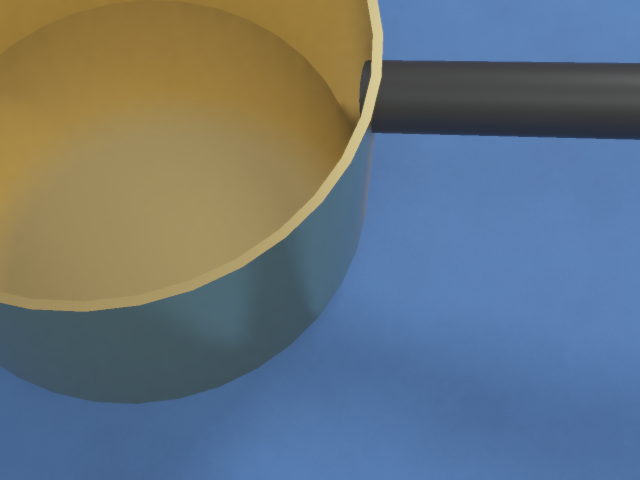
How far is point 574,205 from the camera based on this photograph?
0.452 metres

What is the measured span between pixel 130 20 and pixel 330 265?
143 millimetres

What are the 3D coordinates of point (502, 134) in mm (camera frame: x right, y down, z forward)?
(53, -31, 364)

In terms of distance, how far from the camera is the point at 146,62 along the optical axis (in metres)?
0.474

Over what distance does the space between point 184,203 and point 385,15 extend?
11.2 centimetres

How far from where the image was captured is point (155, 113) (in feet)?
1.524

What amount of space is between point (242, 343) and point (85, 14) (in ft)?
0.533

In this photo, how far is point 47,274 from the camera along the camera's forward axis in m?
0.438

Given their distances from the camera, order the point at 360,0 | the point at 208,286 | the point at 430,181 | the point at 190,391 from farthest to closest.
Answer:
the point at 430,181 → the point at 190,391 → the point at 360,0 → the point at 208,286

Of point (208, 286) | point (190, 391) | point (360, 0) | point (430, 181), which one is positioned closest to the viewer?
point (208, 286)

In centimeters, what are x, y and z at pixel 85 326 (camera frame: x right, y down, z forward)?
(-6.5, 2.4, 34.7)

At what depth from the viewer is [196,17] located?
0.482m

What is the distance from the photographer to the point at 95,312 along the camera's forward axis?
1.105 feet

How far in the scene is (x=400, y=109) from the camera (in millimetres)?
363

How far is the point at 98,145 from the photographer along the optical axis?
0.459 metres

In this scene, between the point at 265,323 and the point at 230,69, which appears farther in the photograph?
the point at 230,69

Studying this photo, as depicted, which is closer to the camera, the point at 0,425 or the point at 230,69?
the point at 0,425

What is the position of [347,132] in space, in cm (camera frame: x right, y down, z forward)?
(1.0, -4.0, 46.0)

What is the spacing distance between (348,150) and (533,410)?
12.4 cm

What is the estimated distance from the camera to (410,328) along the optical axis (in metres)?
0.433

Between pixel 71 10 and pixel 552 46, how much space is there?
18.6 cm

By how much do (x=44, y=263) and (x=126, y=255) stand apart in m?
0.029
